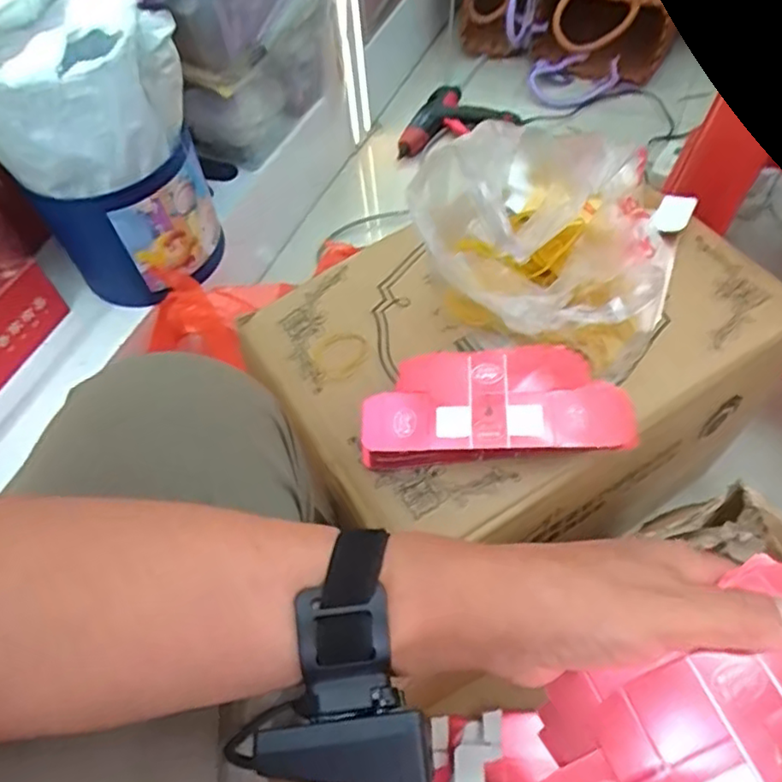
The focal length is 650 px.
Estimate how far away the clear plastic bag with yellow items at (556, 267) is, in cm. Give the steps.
Opposite edges: (426, 250), (674, 250)
Physical size: about 18.3 cm
Size in the image = 674 - 426 = 248 px
Distance from the camera = focal length * physical size / size in the image = 650 * 18.3 / 248 = 48.0 cm
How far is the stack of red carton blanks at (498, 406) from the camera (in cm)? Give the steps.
Opposite edges: (360, 427), (633, 404)
Physical size: about 20.8 cm
Size in the image = sqrt((633 - 360)^2 + (427 - 404)^2) = 274 px
Distance from the camera = focal length * physical size / size in the image = 650 * 20.8 / 274 = 49.3 cm
